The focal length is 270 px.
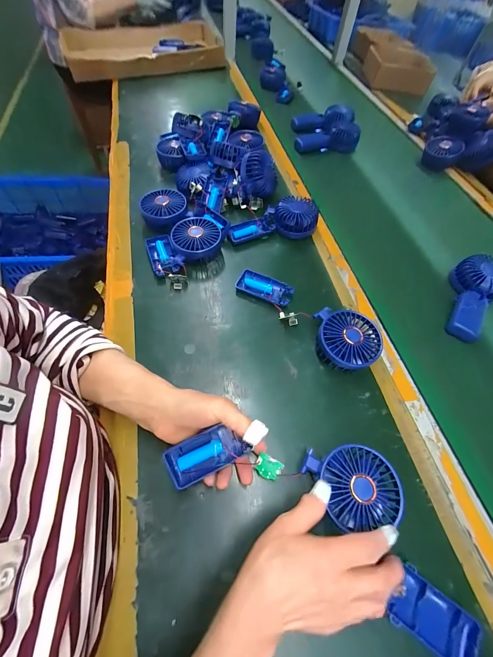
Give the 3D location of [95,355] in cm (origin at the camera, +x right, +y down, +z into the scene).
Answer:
(-16.9, 3.1, 30.1)

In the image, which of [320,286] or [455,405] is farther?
[455,405]

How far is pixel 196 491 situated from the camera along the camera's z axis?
31.3cm

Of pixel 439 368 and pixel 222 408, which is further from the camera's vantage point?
pixel 439 368

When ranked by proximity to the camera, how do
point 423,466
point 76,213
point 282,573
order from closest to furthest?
point 282,573 → point 423,466 → point 76,213

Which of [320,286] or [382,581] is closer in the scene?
[382,581]

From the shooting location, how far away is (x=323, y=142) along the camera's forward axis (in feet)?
2.358

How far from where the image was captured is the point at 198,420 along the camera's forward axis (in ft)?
0.885

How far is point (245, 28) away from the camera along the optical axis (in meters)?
1.289

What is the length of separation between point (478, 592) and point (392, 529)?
14.7cm

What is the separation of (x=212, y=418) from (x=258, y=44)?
1.719 meters

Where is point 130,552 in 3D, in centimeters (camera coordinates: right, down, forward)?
(-12.1, 23.3, 28.0)

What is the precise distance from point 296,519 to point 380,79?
1.387 meters

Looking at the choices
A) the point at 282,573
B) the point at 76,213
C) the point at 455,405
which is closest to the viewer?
the point at 282,573

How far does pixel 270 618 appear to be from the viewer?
0.661 feet

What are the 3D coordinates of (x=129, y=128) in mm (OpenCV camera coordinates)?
(-315, -540, 723)

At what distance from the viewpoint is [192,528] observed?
11.56 inches

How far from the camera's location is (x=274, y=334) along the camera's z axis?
1.366ft

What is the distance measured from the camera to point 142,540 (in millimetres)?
285

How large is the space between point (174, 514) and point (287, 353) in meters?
0.242

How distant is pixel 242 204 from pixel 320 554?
1.746ft

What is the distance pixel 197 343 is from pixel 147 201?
0.309 m

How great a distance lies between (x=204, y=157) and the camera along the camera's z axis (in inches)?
22.60
